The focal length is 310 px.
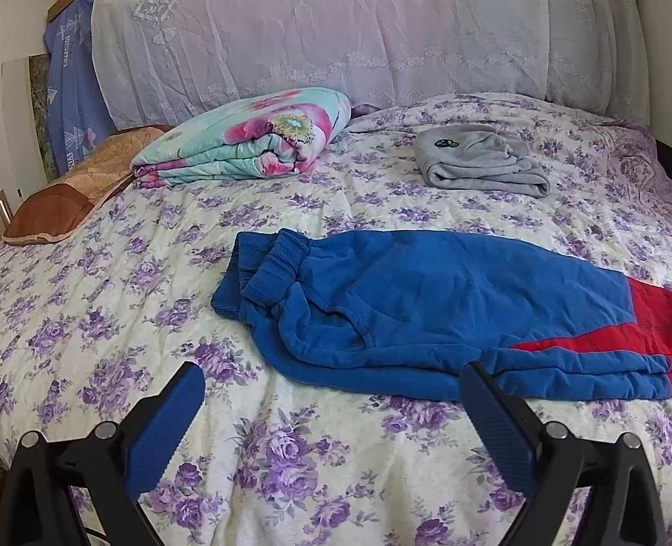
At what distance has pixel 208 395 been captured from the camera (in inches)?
7.54

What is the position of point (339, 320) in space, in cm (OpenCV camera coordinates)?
(0.3, 3.8, 24.9)

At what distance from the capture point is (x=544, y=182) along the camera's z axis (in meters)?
0.45

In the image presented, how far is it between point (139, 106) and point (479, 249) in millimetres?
1159

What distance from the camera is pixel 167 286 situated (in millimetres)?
296

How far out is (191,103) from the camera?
2.782ft

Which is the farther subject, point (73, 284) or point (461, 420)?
point (73, 284)

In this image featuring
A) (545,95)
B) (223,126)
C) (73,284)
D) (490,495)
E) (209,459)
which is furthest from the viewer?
(545,95)

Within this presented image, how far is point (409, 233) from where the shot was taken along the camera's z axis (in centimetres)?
32.7

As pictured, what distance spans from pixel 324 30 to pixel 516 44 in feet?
1.75

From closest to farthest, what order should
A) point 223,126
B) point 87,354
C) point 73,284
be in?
point 87,354
point 73,284
point 223,126

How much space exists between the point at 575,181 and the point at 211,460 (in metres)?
0.81

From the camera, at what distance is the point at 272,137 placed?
1.664 feet

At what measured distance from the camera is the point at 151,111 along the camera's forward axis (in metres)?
0.86

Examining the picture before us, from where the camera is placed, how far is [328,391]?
20.9cm

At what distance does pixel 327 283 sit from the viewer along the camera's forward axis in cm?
27.6

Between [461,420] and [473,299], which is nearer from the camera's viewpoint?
[461,420]

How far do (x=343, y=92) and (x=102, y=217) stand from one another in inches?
27.88

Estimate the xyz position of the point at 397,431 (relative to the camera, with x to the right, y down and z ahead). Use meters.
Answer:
(0.040, 0.100, 0.176)

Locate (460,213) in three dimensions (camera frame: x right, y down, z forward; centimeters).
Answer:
(17.5, -8.5, 41.0)

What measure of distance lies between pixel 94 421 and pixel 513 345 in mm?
324

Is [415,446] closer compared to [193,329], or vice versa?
[415,446]

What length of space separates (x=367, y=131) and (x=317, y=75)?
0.23 metres
